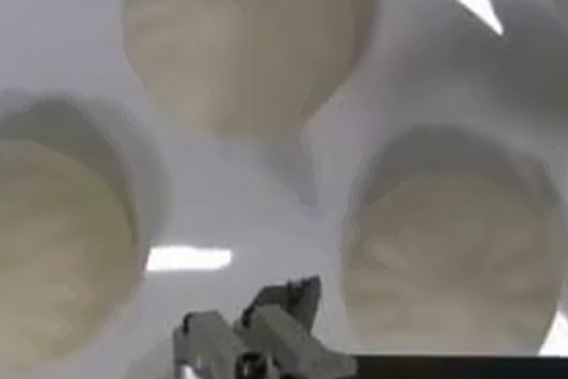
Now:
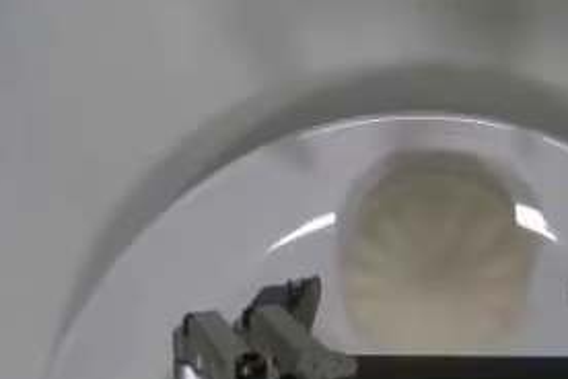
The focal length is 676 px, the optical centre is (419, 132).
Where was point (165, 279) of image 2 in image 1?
out of view
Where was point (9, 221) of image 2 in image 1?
out of view
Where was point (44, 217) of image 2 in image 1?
out of view
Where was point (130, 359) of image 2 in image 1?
out of view
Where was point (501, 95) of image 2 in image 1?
out of view
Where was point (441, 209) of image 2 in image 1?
out of view
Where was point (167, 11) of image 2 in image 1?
out of view
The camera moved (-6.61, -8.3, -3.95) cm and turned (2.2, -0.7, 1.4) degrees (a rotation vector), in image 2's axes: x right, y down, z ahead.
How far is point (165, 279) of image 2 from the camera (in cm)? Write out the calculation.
In image 1: out of view, so can't triangulate
Estimated depth ≈ 27.9 cm
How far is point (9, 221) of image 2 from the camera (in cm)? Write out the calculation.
In image 1: out of view, so can't triangulate
Estimated depth ≈ 29.1 cm
